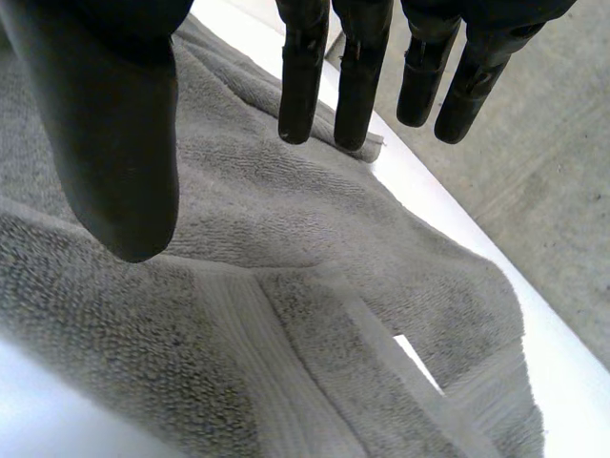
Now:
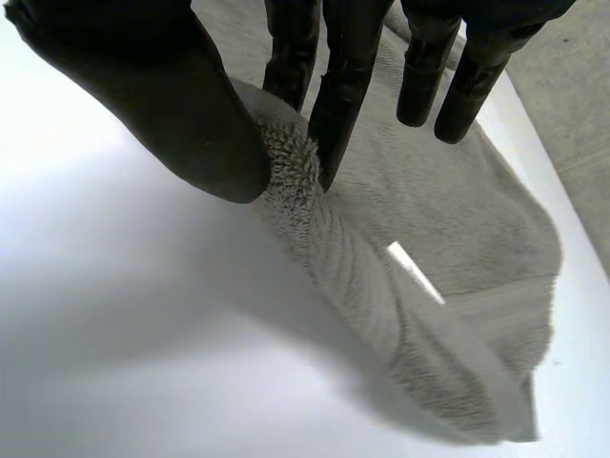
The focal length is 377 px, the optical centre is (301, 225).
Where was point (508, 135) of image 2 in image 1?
[419, 194]
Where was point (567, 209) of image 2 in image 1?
[494, 251]
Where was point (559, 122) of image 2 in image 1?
[460, 174]
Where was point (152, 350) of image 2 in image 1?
out of view
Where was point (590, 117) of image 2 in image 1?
[484, 165]
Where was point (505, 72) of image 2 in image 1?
[400, 140]
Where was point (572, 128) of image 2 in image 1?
[472, 177]
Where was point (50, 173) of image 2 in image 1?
out of view
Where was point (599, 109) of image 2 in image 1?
[488, 156]
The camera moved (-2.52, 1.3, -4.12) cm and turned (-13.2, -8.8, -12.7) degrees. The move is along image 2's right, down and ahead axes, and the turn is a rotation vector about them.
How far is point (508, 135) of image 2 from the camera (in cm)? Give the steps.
In image 1: (419, 194)
Lens distortion: small
Without the rotation = (419, 194) rotated by (13.2, 8.8, 12.7) degrees = (507, 136)
Shift in x = 507 − 508 = -1 px, too small to triangulate
Depth ≈ 56.3 cm
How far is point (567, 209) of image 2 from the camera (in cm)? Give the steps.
In image 1: (494, 251)
Lens distortion: small
Without the rotation = (494, 251) rotated by (13.2, 8.8, 12.7) degrees = (571, 215)
Shift in y = 215 − 209 = 6 px, too small to triangulate
Depth ≈ 58.8 cm
